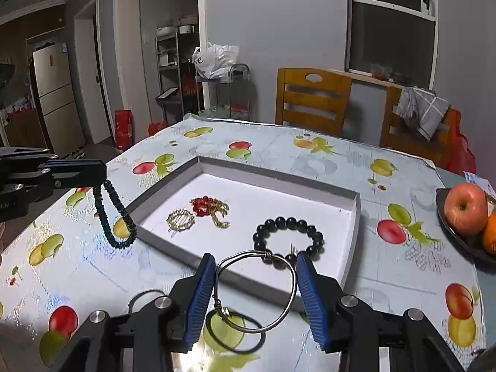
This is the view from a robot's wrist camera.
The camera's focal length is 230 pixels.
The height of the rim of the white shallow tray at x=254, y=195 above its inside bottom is 3.3 centimetres.
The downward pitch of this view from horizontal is 34°.
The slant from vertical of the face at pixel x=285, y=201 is 87°.
